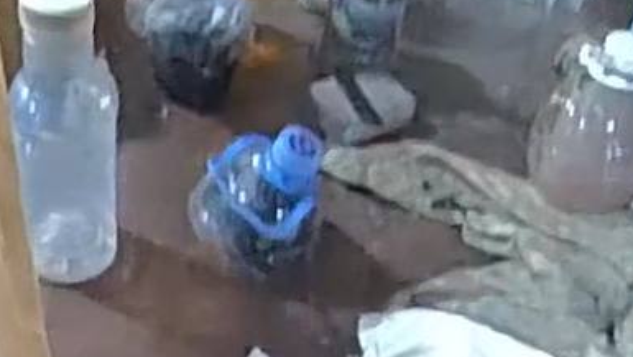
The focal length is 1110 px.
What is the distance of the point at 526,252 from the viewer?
2.546 ft

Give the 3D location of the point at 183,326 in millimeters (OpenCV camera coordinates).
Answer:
(-85, 94, 703)

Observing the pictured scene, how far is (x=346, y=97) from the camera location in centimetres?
83.6

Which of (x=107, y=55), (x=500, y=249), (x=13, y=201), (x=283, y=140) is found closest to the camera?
(x=13, y=201)

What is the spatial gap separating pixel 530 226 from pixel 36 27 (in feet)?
1.22

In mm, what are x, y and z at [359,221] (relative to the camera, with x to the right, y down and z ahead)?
(30, 30, 786)

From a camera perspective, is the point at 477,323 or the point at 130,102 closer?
the point at 477,323

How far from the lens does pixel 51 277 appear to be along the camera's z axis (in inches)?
27.94

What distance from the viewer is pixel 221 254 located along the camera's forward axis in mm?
734

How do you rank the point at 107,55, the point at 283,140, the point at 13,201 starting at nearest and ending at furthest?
the point at 13,201, the point at 283,140, the point at 107,55

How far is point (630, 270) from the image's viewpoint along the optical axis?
2.528 feet

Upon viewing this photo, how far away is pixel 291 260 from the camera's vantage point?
28.99 inches

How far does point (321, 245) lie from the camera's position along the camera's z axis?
0.74 meters

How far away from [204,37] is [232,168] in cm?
12.2

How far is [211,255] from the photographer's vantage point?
2.432 feet

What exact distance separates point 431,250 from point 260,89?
0.738 ft

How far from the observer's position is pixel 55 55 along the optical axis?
1.982 ft

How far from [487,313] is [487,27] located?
334mm

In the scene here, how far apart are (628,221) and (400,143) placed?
0.573ft

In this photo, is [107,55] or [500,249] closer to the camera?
[500,249]

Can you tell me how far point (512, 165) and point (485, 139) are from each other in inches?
1.23

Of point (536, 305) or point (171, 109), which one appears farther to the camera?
point (171, 109)

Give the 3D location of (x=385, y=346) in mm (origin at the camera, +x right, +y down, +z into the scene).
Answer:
(44, 107, 709)
